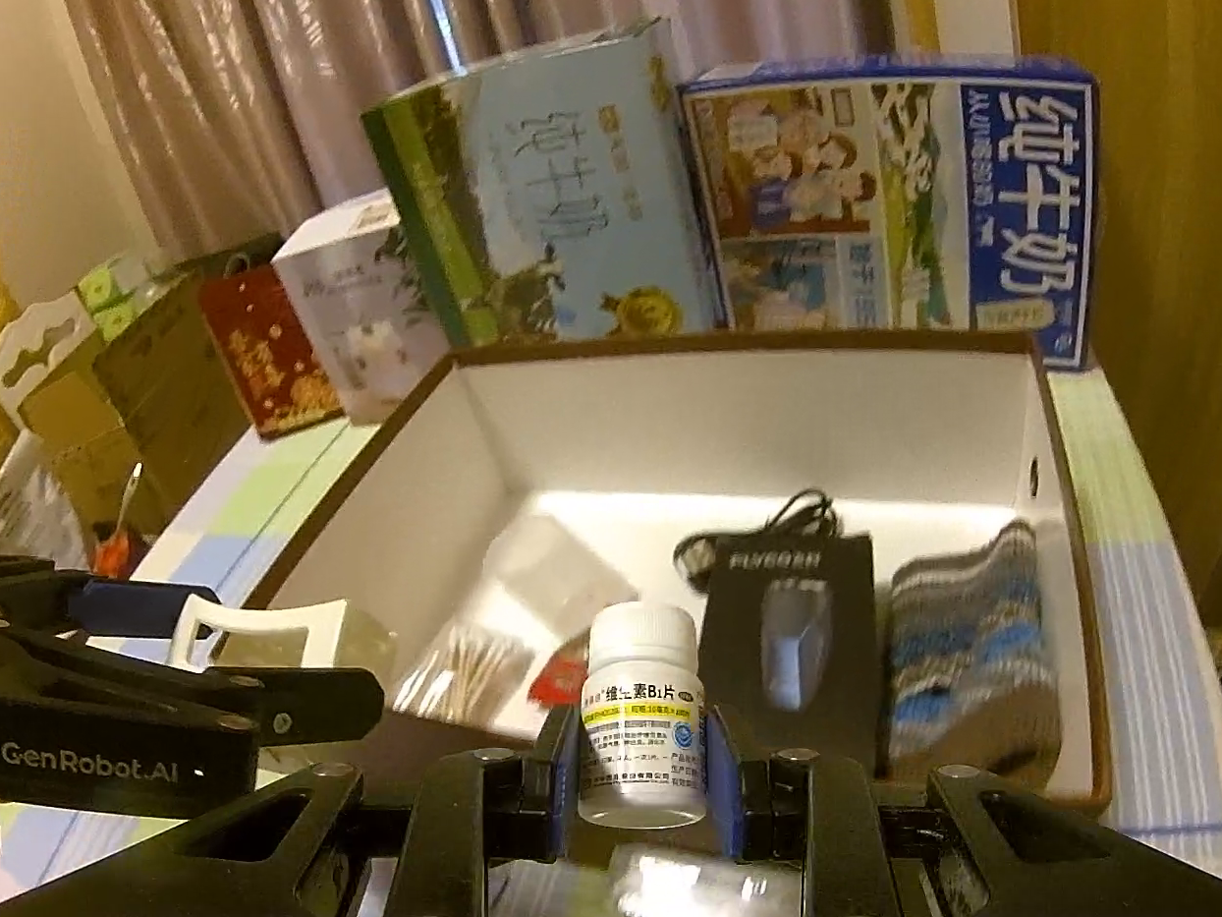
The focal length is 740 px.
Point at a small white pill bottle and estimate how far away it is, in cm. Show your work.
Location: (640, 707)
Edges: (642, 601), (642, 828)
Size in pixels = 828 - 601 = 227 px
True size: about 4.5 cm
Distance = focal length * true size / size in pixels = 740 * 4.5 / 227 = 14.7 cm
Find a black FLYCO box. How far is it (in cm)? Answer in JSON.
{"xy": [788, 649], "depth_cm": 31.1}
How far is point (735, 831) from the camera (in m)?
0.097
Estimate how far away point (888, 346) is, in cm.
34.8
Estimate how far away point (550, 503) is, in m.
0.495
